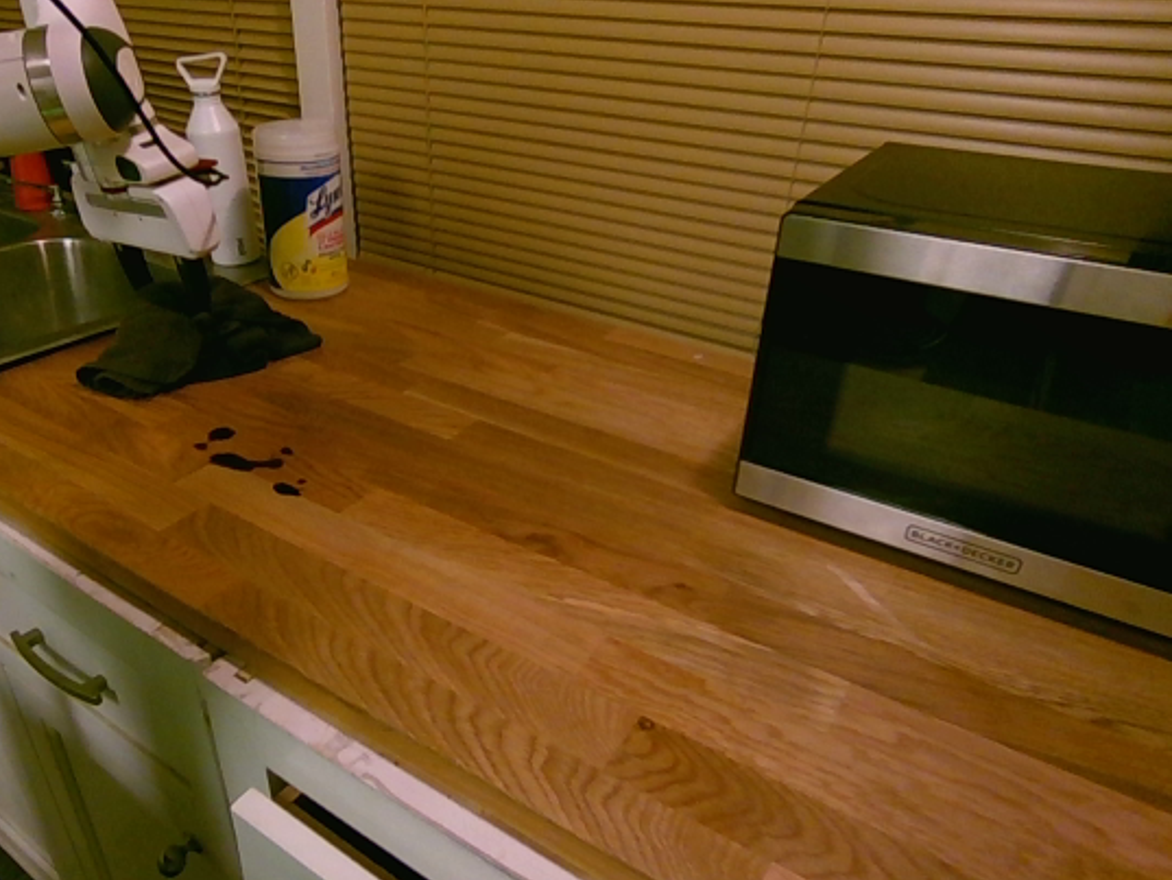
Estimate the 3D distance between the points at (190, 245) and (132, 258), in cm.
14.5
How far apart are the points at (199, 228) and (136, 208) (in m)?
0.082
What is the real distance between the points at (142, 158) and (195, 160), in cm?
5.0
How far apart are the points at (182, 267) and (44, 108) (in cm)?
20.6
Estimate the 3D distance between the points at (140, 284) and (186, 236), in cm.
15.9
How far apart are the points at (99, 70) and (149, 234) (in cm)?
19.3
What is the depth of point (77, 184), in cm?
91.3
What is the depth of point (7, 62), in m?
0.698
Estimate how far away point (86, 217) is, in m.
0.940
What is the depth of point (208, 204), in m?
0.848
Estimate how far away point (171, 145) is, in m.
0.831
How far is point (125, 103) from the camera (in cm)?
73.8
